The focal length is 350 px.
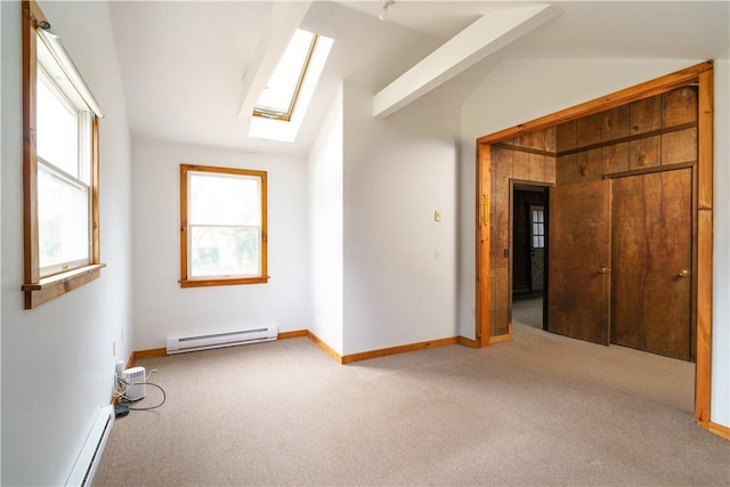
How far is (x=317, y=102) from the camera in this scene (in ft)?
11.7

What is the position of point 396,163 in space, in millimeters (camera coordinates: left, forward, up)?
(-335, 3730, 854)

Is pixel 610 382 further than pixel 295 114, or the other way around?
pixel 295 114

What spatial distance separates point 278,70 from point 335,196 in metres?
1.40

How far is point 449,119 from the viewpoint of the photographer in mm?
4062

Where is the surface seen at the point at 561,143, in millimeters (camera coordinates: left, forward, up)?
(-2641, 4684, 1347)

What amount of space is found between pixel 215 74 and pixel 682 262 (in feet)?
16.2

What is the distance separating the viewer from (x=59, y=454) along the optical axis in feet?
4.88

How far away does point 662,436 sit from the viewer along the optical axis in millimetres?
2211

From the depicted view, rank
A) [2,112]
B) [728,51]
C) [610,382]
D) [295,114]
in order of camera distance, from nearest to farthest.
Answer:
[2,112], [728,51], [610,382], [295,114]

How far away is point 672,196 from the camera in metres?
3.64

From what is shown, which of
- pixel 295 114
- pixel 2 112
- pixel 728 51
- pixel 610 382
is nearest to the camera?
pixel 2 112

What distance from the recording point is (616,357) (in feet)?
12.1

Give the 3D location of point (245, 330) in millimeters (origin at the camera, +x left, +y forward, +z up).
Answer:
(1405, 4113, -1022)

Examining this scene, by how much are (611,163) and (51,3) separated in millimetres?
5037

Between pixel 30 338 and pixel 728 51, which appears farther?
pixel 728 51

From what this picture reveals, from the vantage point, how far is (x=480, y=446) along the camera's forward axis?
82.4 inches

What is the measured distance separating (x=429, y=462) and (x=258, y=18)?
325 centimetres

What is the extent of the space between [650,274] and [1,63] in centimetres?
512

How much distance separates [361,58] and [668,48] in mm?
2247

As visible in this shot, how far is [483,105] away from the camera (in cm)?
388

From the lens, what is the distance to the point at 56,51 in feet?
4.72
